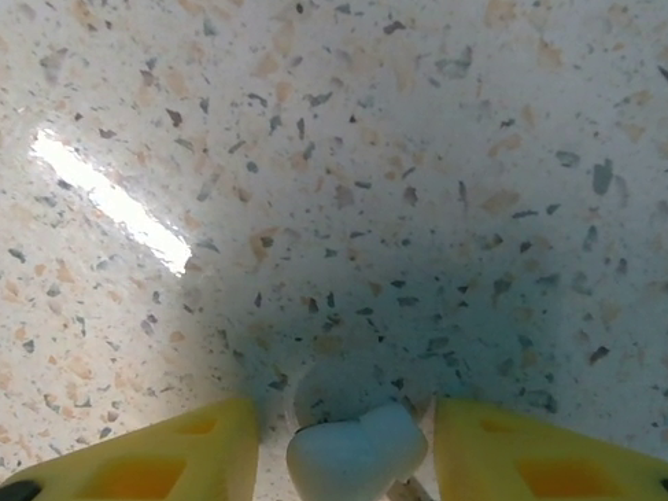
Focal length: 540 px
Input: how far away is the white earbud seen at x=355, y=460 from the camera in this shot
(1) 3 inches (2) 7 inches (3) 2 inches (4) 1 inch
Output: 1
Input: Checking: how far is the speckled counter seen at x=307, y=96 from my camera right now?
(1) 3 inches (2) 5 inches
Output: 1
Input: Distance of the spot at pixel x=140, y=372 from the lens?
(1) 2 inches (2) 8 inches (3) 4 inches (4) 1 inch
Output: 3
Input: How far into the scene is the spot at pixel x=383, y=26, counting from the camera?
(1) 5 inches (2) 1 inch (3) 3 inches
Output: 3
